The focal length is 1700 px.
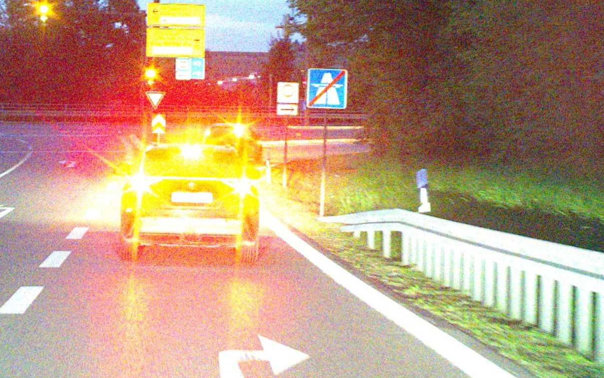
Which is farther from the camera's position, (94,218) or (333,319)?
(94,218)

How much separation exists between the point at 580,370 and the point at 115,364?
3.48m

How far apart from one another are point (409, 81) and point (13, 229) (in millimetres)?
15919

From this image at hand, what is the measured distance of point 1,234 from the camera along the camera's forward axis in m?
28.3

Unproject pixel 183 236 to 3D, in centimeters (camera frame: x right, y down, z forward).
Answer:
(-149, 60, 2134)

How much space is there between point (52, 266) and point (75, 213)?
13.2 metres

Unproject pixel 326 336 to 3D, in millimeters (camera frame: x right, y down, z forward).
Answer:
(204, 1233, 14313)

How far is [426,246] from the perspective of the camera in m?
23.0

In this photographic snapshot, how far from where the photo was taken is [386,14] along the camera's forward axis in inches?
1577

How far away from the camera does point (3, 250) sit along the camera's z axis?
970 inches

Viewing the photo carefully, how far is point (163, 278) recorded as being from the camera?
20237mm

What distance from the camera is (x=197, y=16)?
2909 inches

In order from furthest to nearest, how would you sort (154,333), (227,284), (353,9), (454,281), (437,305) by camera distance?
(353,9) → (454,281) → (227,284) → (437,305) → (154,333)

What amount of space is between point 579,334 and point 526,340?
2.29m

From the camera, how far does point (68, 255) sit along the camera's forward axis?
23.6m

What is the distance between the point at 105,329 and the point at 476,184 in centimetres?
1898

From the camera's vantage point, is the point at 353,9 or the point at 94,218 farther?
the point at 353,9

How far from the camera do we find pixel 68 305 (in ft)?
54.3

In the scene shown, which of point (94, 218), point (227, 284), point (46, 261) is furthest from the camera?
point (94, 218)

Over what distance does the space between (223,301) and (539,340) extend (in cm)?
412

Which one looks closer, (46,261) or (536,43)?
(46,261)

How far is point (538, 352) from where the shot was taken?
13.6 metres

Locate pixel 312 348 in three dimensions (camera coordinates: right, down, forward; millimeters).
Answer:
(81, 1238, 13336)
